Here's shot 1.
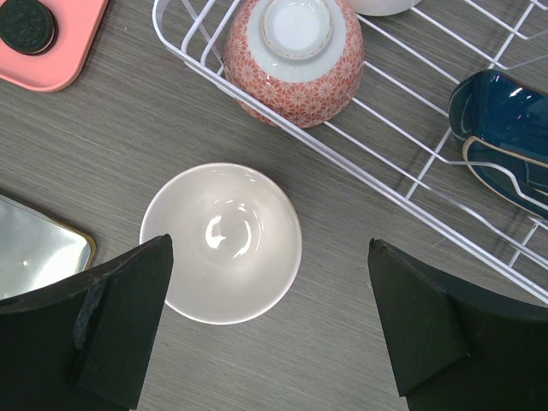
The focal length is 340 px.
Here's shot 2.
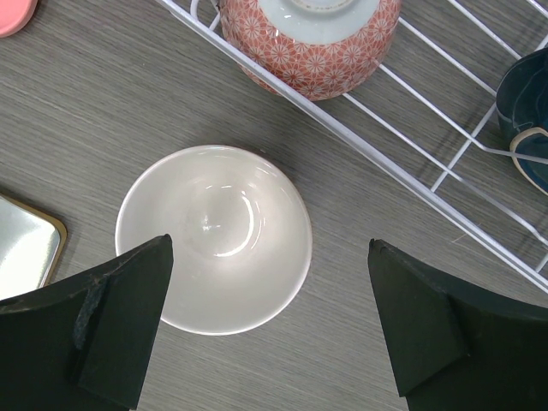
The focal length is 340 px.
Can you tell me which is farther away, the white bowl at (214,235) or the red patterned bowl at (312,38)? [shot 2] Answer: Of the pair the white bowl at (214,235) and the red patterned bowl at (312,38), the one farther out is the white bowl.
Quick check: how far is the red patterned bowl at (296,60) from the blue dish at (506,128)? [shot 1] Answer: The straight-line distance between the red patterned bowl at (296,60) and the blue dish at (506,128) is 13.6 centimetres.
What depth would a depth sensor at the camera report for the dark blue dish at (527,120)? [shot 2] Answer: The dark blue dish at (527,120) has a depth from the camera of 17.9 centimetres.
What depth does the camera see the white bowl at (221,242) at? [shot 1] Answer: The white bowl at (221,242) lies at roughly 29.5 centimetres from the camera.
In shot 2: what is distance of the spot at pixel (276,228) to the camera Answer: The spot at pixel (276,228) lies at roughly 23.9 centimetres from the camera.
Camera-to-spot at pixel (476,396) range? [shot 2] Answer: The spot at pixel (476,396) appears at a camera distance of 7.3 centimetres.
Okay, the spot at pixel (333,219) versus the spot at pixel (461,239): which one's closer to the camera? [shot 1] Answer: Between the spot at pixel (333,219) and the spot at pixel (461,239), the lens is nearest to the spot at pixel (461,239).
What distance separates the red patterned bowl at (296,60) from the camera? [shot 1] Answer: Looking through the camera, the red patterned bowl at (296,60) is about 22.9 centimetres away.
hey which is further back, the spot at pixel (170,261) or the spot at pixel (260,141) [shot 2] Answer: Seen from the camera, of the spot at pixel (170,261) and the spot at pixel (260,141) the further one is the spot at pixel (260,141).
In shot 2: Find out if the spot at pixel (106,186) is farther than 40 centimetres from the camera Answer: No
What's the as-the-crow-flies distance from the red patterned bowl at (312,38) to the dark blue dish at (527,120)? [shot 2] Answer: Between the red patterned bowl at (312,38) and the dark blue dish at (527,120), the distance is 12.4 centimetres.
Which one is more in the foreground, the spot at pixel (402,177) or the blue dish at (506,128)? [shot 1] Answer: Between the spot at pixel (402,177) and the blue dish at (506,128), the one that comes first in depth is the blue dish at (506,128).
